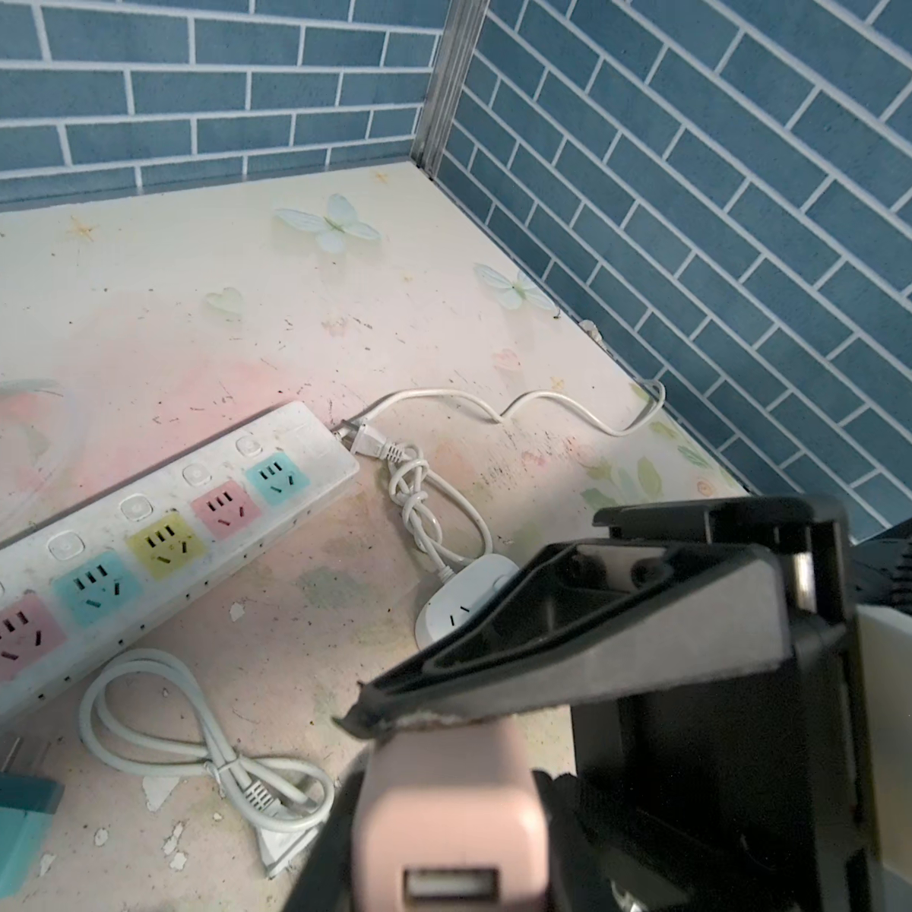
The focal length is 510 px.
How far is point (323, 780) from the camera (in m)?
0.307
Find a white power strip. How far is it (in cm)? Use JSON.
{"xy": [2, 631], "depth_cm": 26.9}
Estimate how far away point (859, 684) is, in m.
0.104
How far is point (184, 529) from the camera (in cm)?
32.8
